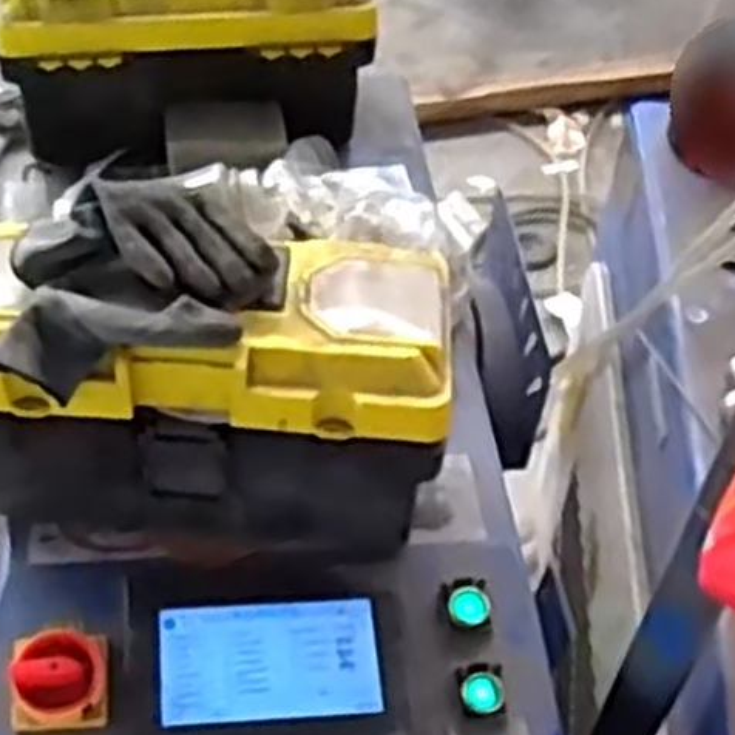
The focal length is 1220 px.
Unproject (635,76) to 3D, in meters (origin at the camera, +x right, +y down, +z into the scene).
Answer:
(0.529, -0.576, 2.490)

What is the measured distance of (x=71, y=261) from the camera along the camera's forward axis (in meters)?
0.82

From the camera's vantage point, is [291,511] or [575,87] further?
[575,87]

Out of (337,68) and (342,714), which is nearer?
(342,714)

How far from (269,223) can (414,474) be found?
0.32 metres

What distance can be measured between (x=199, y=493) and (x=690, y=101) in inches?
27.24

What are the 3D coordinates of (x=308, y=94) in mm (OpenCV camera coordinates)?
(-59, -268, 1213)

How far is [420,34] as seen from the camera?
2719mm

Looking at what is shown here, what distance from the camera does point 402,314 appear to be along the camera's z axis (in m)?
0.84

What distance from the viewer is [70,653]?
0.84m

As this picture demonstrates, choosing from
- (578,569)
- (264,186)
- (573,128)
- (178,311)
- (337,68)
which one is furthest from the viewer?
(573,128)

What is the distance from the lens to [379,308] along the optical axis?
0.85 m

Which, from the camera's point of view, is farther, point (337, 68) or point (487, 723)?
point (337, 68)

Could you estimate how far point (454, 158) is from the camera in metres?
2.43

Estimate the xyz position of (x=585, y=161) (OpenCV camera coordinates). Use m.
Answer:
(0.416, -0.393, 2.387)

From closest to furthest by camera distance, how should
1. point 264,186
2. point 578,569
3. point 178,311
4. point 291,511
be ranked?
point 178,311 → point 291,511 → point 264,186 → point 578,569

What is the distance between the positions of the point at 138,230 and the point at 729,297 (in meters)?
0.59

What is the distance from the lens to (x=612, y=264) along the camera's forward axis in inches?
54.57

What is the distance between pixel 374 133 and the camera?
51.12 inches

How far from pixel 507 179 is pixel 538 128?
6.22 inches

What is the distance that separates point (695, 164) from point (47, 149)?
654 mm

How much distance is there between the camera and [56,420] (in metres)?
0.82

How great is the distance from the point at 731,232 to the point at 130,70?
1.894 ft
